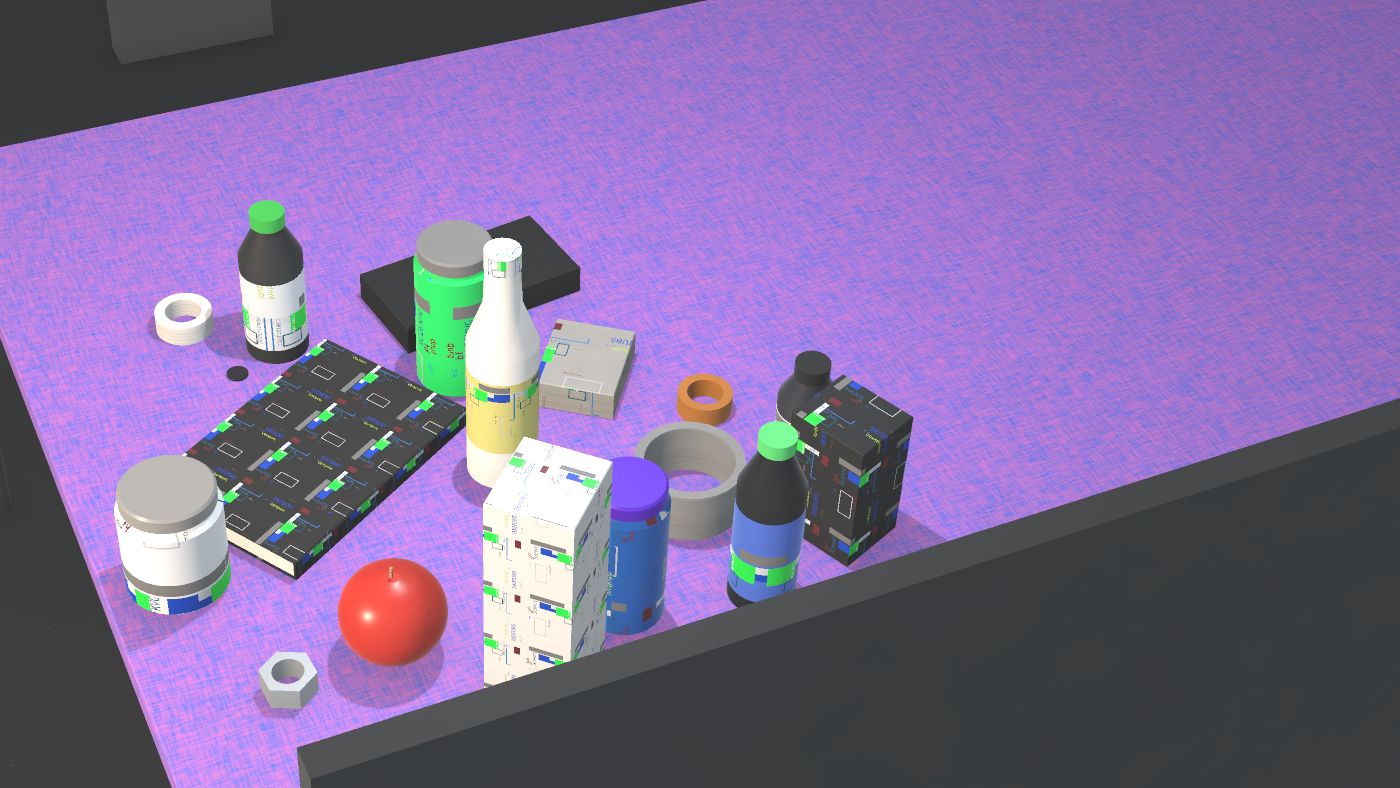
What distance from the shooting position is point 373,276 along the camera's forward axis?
204.7 centimetres

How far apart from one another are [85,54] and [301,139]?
139.1 centimetres

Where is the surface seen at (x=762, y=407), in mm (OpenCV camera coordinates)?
(55, 12, 1989)

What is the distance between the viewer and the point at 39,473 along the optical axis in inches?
110.50

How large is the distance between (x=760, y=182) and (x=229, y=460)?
2.086 ft

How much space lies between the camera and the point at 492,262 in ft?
5.75

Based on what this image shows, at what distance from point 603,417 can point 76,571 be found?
995 mm

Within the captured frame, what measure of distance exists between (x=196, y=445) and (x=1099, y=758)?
0.87m

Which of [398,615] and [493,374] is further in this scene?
[493,374]

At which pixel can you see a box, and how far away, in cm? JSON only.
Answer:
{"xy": [545, 560], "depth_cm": 159.9}

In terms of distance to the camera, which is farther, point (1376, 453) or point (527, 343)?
point (527, 343)

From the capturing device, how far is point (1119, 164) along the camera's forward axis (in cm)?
229.6

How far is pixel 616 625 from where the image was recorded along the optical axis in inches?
69.47

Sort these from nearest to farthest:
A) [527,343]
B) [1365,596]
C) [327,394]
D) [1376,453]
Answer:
[1376,453], [1365,596], [527,343], [327,394]

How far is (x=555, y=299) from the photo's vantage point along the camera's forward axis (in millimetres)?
2081

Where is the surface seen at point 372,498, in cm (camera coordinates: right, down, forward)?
(-26.9, 8.6, 185.7)

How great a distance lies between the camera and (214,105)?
2.28m

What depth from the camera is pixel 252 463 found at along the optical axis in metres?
1.87
